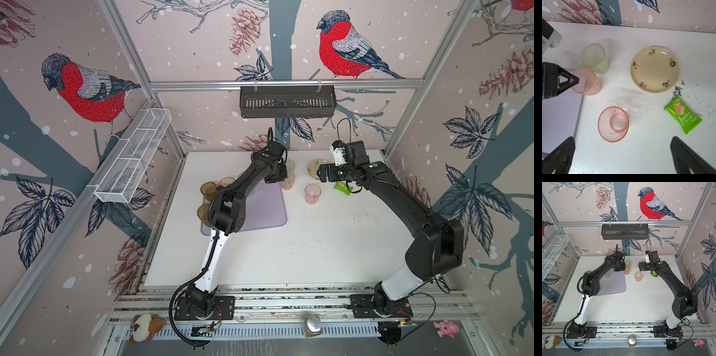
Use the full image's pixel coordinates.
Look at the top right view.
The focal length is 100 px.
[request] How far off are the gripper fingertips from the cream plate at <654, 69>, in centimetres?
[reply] 27.2 cm
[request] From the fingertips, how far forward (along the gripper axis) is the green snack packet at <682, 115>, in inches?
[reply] 5.4 in
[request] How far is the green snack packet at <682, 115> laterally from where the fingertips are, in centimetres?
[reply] Right 16.2 cm
